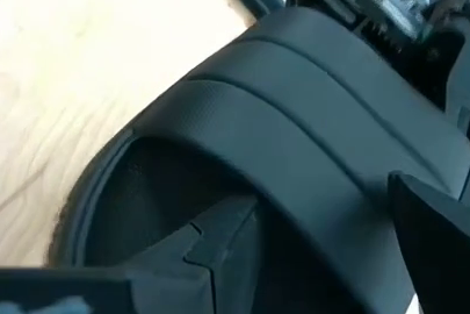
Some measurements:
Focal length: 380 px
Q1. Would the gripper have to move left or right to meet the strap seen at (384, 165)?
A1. Looks like right.

